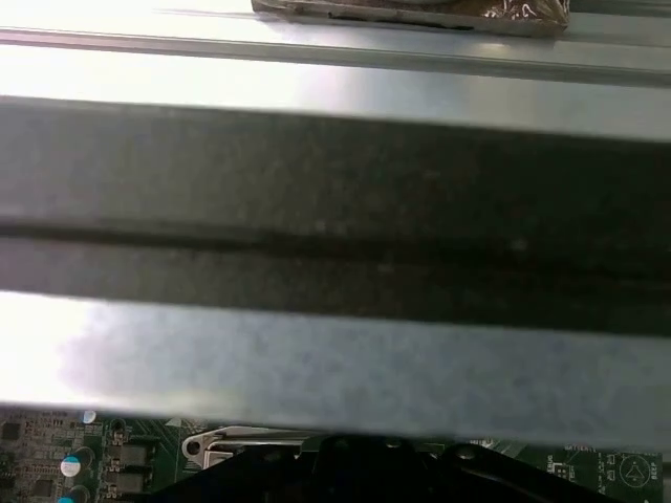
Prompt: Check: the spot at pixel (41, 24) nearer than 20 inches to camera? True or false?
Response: True

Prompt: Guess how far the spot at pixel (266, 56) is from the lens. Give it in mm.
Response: Approximately 212 millimeters.

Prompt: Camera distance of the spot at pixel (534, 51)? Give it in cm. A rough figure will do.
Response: About 21 centimeters from the camera.

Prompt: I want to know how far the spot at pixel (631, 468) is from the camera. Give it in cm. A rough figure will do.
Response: Around 17 centimeters.

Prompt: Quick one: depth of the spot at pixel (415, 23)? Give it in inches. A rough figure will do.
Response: It's about 8 inches away.

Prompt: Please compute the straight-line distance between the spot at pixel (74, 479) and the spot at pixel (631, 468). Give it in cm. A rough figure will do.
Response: About 22 centimeters, straight-line.

